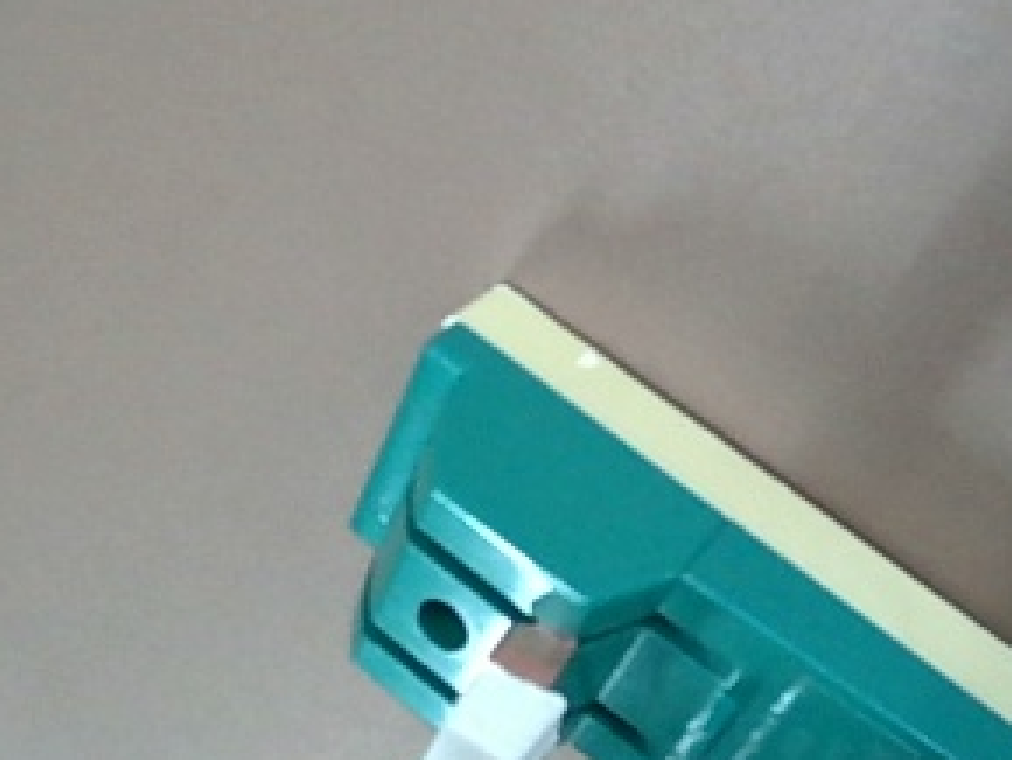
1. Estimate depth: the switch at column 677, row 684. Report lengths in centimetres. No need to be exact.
Close to 19 centimetres.
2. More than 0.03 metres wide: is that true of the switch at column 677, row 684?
nope
